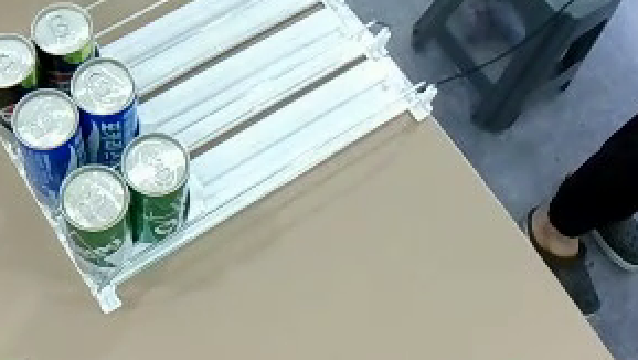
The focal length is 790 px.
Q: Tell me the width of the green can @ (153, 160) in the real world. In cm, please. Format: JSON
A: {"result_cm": 4.5}
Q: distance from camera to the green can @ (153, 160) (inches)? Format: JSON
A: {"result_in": 23.3}
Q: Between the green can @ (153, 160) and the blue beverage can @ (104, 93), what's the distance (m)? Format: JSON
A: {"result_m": 0.067}
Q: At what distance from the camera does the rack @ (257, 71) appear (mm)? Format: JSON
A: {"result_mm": 783}
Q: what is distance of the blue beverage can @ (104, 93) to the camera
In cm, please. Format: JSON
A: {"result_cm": 61.0}
